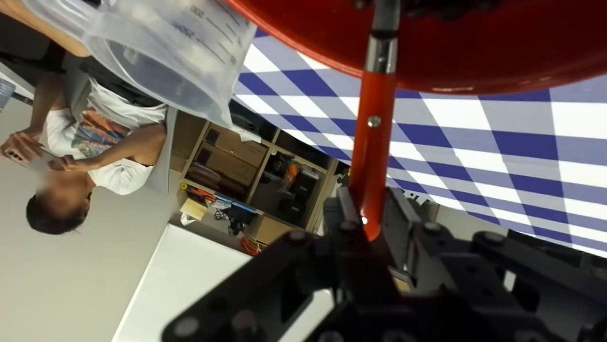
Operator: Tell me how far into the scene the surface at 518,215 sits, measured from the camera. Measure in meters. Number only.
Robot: 0.443
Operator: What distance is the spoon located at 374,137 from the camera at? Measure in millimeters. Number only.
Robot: 152
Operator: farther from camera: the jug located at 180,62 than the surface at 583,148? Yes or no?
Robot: No.
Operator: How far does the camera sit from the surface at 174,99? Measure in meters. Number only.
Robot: 0.235
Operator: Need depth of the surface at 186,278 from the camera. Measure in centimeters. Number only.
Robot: 218.9
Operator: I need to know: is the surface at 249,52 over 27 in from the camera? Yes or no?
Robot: No.
